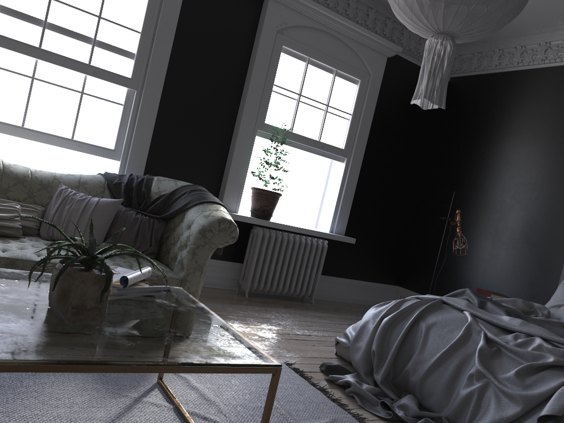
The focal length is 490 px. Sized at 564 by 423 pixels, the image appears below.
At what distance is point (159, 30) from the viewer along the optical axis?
490 centimetres

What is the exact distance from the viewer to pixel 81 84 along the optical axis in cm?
470

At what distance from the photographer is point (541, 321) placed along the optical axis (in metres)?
3.84

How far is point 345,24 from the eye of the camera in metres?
5.96

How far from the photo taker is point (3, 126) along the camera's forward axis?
14.4 feet

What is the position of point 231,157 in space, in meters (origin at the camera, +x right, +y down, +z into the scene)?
(-0.56, -0.60, 5.53)

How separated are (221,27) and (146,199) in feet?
7.27

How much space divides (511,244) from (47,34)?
5541 mm

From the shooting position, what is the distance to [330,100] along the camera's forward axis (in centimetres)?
615

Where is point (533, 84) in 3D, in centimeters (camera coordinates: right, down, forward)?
(315, -160, 621)

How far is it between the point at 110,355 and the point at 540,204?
5615mm

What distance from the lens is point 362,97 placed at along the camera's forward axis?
6.38 metres

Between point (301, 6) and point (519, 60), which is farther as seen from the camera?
point (519, 60)

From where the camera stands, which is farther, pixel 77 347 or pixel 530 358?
pixel 530 358

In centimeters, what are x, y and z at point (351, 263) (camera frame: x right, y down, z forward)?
(97, 72, 683)

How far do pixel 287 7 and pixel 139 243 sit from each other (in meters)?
3.23

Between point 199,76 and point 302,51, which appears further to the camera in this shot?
point 302,51

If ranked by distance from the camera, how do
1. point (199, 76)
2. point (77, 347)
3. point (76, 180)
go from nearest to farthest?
point (77, 347) → point (76, 180) → point (199, 76)

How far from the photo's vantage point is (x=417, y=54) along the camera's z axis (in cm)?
688

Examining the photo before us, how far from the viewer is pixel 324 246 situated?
20.0 ft

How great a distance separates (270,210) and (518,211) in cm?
305

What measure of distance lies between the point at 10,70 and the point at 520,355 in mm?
4614

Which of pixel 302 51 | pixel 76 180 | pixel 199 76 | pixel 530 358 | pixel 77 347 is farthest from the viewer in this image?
pixel 302 51
